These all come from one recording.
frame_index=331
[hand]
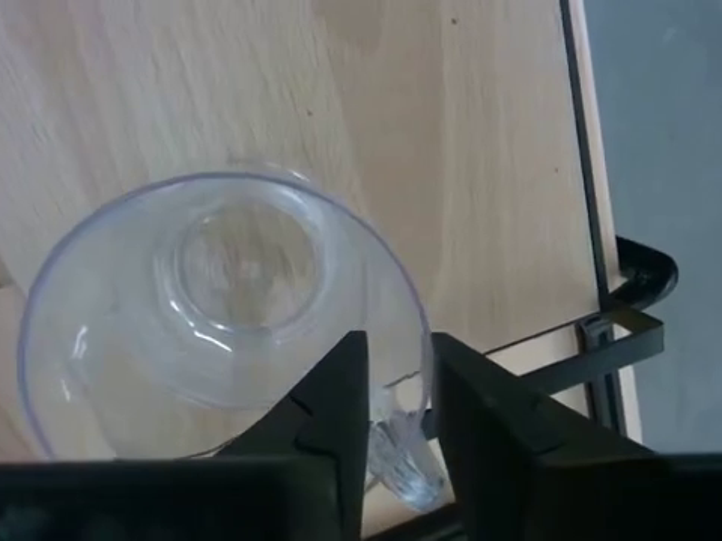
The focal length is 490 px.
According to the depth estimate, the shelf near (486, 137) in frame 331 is 6.5 inches from the camera.
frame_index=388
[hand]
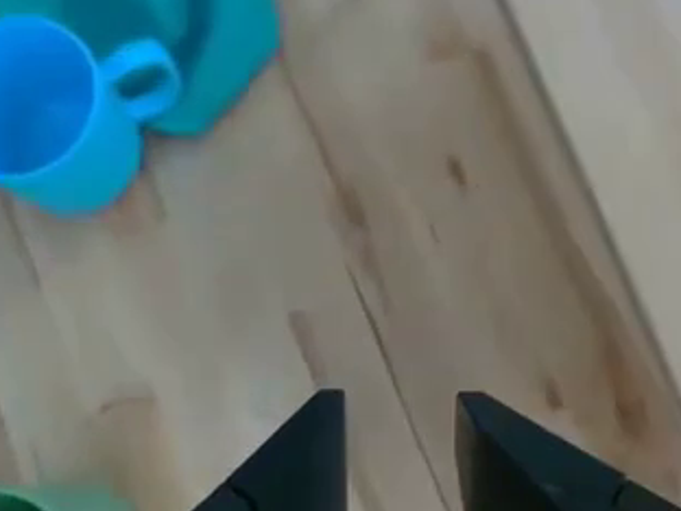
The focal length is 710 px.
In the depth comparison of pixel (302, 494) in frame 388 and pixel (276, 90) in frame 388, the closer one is pixel (302, 494) in frame 388.
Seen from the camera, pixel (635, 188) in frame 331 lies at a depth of 51.2 inches.
